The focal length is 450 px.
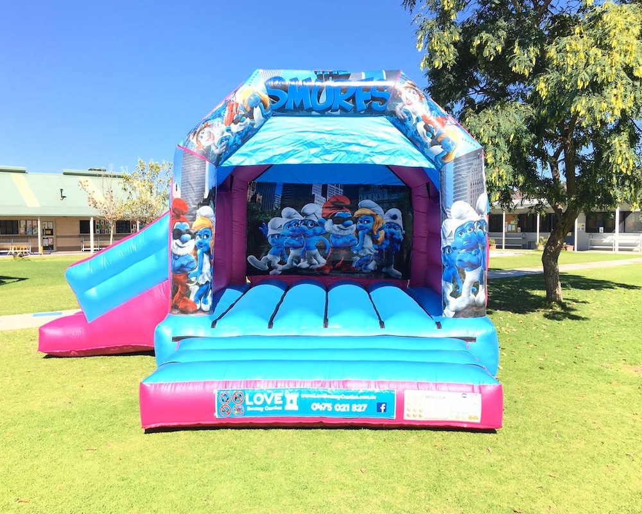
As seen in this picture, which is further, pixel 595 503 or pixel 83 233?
pixel 83 233

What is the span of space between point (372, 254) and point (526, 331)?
103 inches

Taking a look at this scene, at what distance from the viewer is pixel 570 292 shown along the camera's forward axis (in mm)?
10508

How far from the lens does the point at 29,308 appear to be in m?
8.77

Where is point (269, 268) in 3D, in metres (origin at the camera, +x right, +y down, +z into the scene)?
(-0.84, 0.19, 7.34)

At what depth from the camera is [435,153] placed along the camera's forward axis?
473cm

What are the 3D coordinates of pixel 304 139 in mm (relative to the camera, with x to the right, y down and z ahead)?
(-184, -1316, 5035)

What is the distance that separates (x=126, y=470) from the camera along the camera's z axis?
9.89 feet

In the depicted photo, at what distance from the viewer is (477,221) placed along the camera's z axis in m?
4.62

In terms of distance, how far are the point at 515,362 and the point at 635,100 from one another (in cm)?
386

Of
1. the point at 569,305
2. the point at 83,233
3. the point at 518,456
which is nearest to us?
the point at 518,456

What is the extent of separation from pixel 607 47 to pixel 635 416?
4.65m

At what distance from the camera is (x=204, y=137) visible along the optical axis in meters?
4.67

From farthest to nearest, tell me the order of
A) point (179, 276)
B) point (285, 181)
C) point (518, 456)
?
point (285, 181) → point (179, 276) → point (518, 456)

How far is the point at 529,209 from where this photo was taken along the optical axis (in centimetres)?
943

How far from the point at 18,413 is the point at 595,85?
746cm

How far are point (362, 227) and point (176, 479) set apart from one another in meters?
5.05

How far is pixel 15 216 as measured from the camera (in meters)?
23.2

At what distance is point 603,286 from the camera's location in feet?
37.3

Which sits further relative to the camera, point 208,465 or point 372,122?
point 372,122

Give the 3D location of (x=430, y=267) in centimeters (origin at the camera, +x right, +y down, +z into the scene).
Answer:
(165, 16, 676)

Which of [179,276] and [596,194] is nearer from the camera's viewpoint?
[179,276]

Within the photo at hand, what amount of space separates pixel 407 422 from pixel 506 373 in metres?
1.93
